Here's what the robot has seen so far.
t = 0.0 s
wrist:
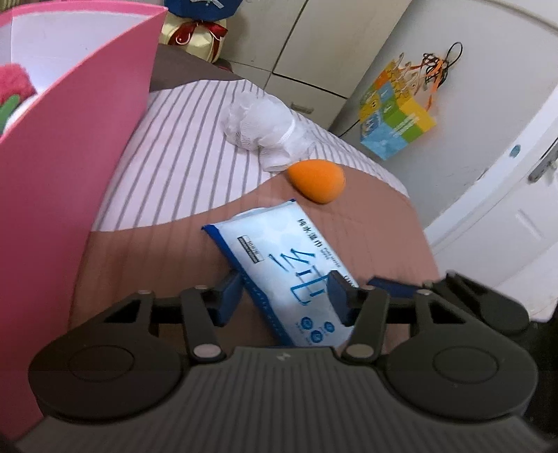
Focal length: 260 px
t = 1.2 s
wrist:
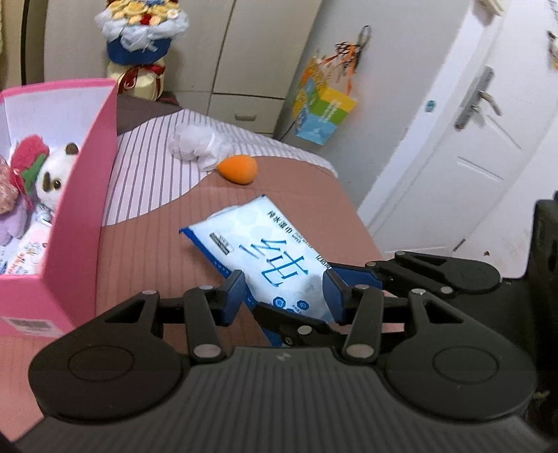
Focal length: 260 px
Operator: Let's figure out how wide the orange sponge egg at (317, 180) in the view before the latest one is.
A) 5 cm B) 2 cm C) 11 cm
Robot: A) 5 cm
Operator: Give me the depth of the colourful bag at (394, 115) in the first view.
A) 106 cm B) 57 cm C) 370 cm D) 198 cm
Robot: B) 57 cm
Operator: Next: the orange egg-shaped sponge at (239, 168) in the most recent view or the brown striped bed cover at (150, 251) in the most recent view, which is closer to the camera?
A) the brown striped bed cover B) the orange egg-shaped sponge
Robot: A) the brown striped bed cover
